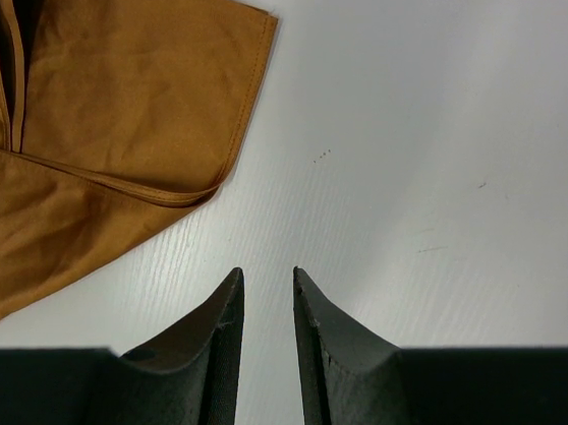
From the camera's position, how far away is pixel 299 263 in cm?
28.9

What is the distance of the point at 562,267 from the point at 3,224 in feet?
1.37

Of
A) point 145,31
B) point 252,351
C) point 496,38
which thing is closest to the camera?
point 496,38

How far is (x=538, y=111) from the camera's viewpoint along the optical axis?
0.25m

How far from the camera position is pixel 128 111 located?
0.29 m

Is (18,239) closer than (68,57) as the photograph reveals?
No

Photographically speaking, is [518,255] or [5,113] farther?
[5,113]

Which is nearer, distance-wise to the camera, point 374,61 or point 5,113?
point 374,61

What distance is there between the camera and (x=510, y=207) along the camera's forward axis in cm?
26.2

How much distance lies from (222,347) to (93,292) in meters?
0.27

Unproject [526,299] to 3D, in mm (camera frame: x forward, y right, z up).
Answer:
(270, 164, -59)

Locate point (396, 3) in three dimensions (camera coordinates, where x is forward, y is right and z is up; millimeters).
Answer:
(253, 71, 131)

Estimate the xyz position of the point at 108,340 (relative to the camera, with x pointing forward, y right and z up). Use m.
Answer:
(0.324, -0.146, -0.107)

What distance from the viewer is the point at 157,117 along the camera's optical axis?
286 millimetres

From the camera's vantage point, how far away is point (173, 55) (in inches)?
10.88

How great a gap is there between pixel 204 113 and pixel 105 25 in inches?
3.76

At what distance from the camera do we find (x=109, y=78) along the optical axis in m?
0.29

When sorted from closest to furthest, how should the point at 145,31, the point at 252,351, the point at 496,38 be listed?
the point at 496,38 < the point at 145,31 < the point at 252,351

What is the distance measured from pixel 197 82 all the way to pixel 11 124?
156 millimetres

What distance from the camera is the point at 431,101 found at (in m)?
0.26

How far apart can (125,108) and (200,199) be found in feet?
0.28

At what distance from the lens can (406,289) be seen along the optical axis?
0.28m

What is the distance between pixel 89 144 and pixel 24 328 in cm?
17.5
